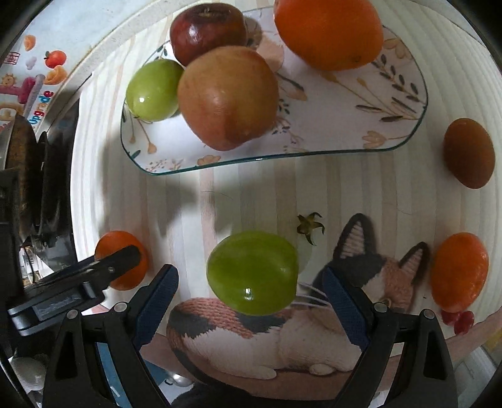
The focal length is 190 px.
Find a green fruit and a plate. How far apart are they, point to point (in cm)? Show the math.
Green fruit: pixel (253, 266), depth ≈ 10.2 cm
Plate: pixel (373, 106), depth ≈ 10.6 cm
Difference in the image plane ≈ 14.0 cm
Depth difference = 10.6 - 10.2 = 0.4 cm
Straight-line distance = √(difference in the image plane² + depth difference²) = √(14.0² + 0.4²) = 14.0 cm
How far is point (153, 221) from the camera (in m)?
0.177
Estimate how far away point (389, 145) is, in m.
0.092
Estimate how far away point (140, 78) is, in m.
0.105
